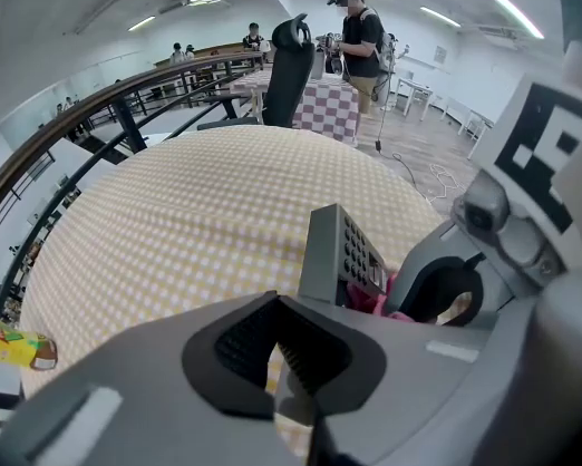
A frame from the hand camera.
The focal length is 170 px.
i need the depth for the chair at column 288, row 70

Around 23.9 inches

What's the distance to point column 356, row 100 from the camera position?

Around 40.7 inches

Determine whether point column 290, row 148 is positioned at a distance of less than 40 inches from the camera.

Yes

